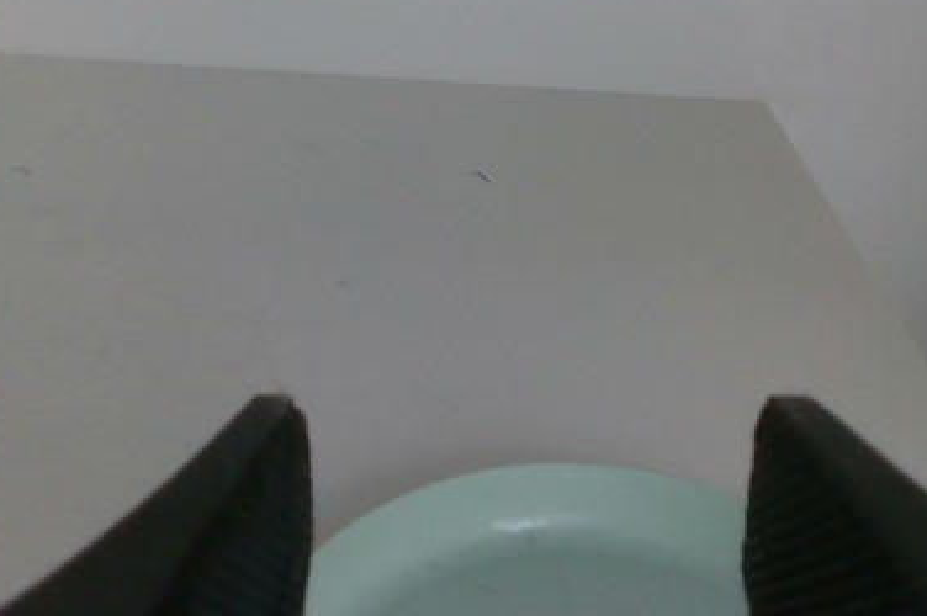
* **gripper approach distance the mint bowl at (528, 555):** 16.7 centimeters
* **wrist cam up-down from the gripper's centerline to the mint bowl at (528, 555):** down by 14.4 centimeters
